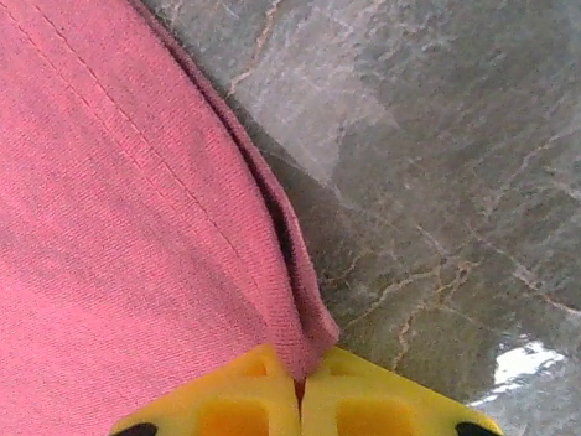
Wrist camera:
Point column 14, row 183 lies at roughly 0.104 metres from the camera.
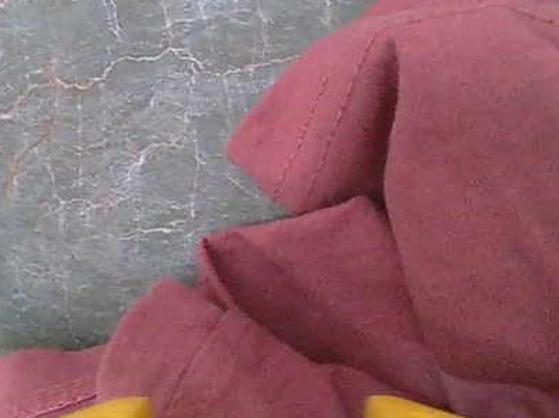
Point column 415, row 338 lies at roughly 0.105 metres from the camera.
